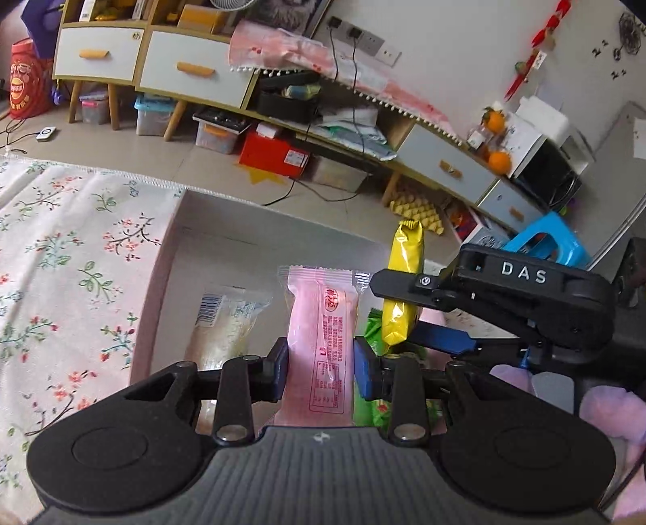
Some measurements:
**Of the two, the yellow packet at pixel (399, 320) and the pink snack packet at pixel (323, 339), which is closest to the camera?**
pink snack packet

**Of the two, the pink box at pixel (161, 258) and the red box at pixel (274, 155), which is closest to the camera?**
pink box

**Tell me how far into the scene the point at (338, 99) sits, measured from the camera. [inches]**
35.4

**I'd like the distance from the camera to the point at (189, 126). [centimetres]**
90.8

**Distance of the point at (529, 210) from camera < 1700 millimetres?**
Yep

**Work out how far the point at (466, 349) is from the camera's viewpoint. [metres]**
0.189

